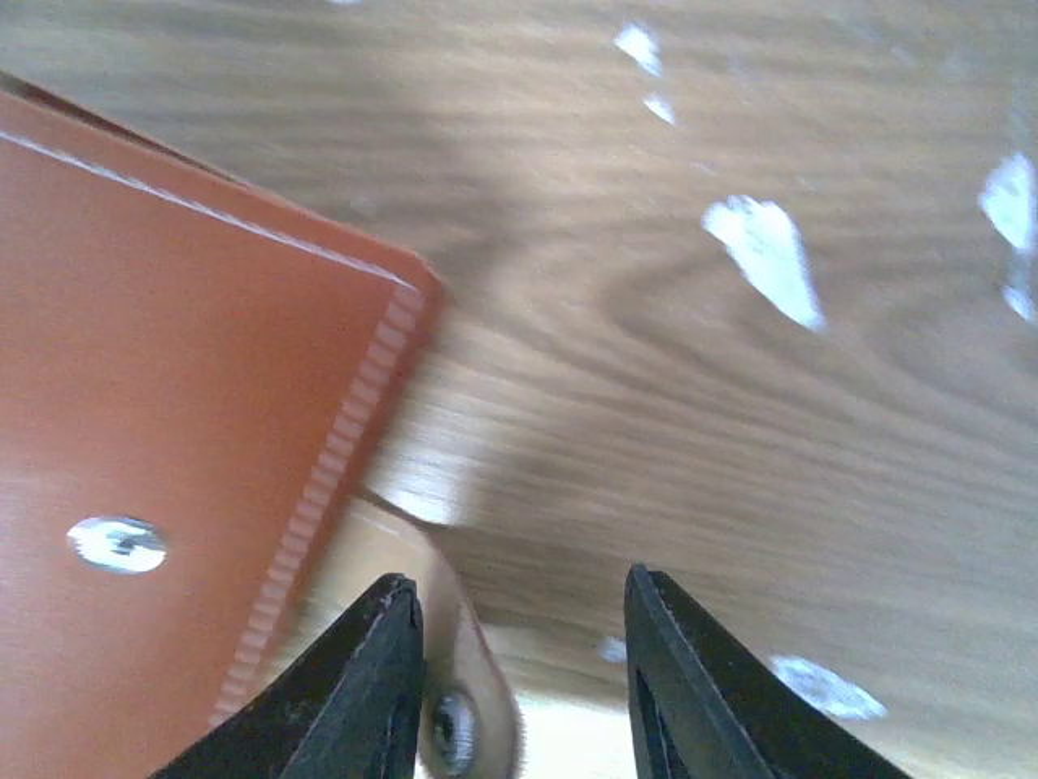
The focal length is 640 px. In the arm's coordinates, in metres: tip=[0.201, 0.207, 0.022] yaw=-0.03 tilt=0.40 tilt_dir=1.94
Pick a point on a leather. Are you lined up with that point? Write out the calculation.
Leather: pixel (211, 344)
Spot straight below the gripper: (536, 579)
Gap right in the image ≈ -0.040 m
Gap up in the image ≈ 0.041 m
Image right, in the arm's axes = (cos(yaw), sin(yaw)) = (cos(-0.03), sin(-0.03)) = (1.000, -0.030)
Image up, in the arm's axes = (-sin(yaw), cos(yaw)) = (0.030, 1.000)
Move = gap right · image right + gap up · image up = -0.040 · (1.000, -0.030) + 0.041 · (0.030, 1.000) = (-0.039, 0.042) m
Goal = tip + move = (0.201, 0.207) + (-0.039, 0.042) = (0.162, 0.249) m
Distance to move = √((-0.039)² + 0.042²) = 0.057 m
Lined up (within 0.02 m)? 0.057 ≥ 0.02, so no
